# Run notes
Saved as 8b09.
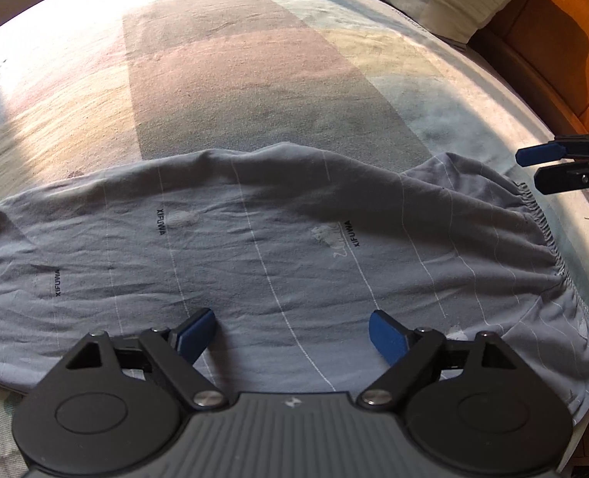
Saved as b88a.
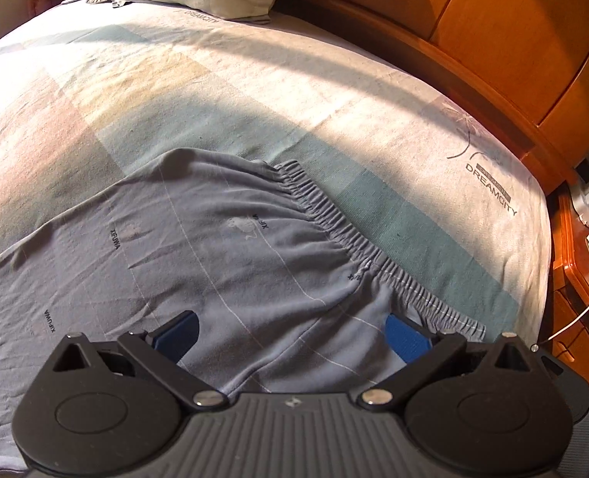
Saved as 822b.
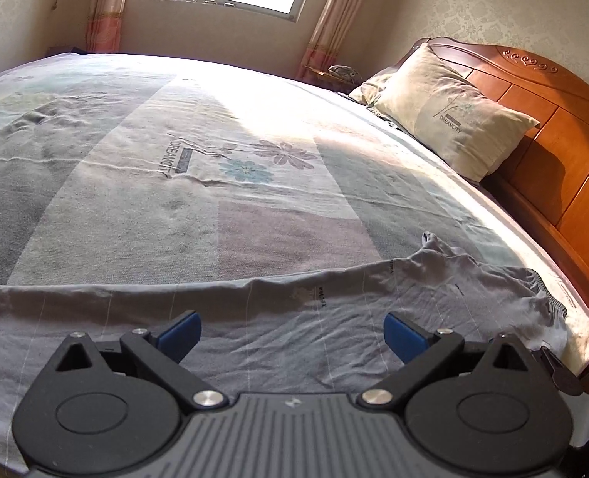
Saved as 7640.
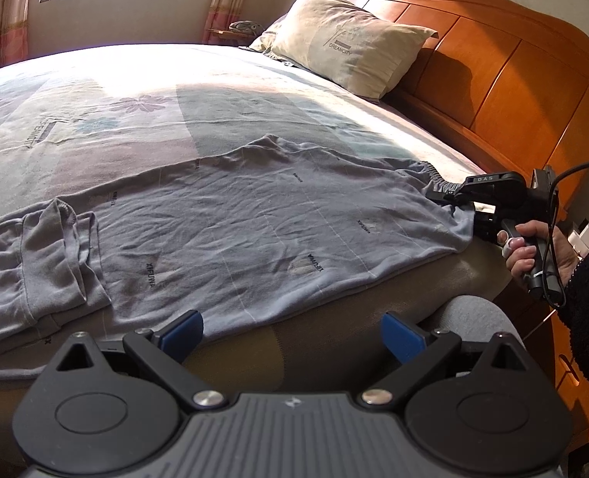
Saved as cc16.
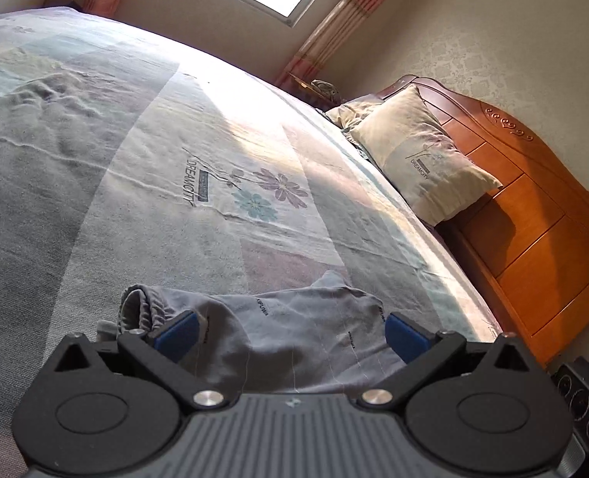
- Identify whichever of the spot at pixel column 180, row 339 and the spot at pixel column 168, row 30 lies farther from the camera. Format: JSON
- {"result": "spot at pixel column 168, row 30"}
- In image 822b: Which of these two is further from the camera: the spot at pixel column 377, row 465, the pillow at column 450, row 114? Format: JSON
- {"result": "pillow at column 450, row 114"}
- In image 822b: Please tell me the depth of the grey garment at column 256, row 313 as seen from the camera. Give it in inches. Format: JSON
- {"result_in": 7.5}
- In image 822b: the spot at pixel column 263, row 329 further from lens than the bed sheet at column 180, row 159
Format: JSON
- {"result": false}
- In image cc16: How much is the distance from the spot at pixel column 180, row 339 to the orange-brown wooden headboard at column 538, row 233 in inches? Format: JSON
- {"result_in": 44.5}
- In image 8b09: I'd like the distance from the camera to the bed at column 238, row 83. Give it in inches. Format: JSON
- {"result_in": 9.3}
